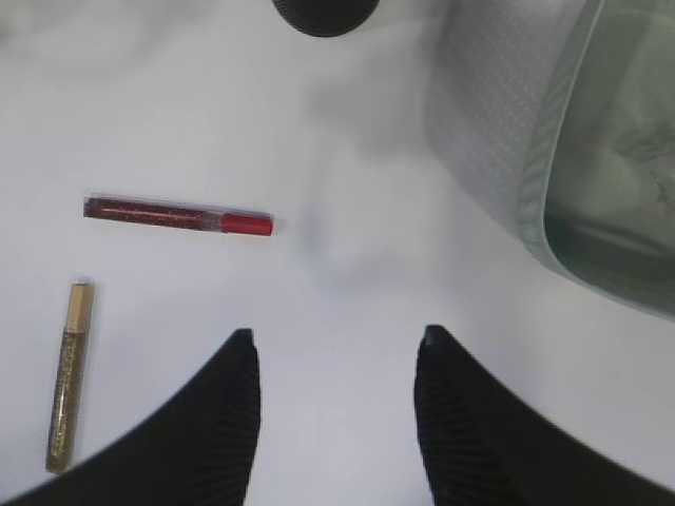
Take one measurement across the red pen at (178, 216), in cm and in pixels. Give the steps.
Actual span: about 12.8 cm
Edges: (84, 206), (272, 227)
Span in the image = sqrt((272 - 84)^2 + (227 - 206)^2) = 189 px
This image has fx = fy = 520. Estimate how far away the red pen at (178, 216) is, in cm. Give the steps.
Depth = focal length * actual span / span in the image = 520 * 12.8 / 189 = 35.2 cm
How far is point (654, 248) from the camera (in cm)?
33.7
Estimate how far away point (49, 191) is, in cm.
36.7
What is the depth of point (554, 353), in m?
0.341
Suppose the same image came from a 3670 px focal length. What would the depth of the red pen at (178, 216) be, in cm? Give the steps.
Depth = focal length * actual span / span in the image = 3670 * 12.8 / 189 = 248.6 cm
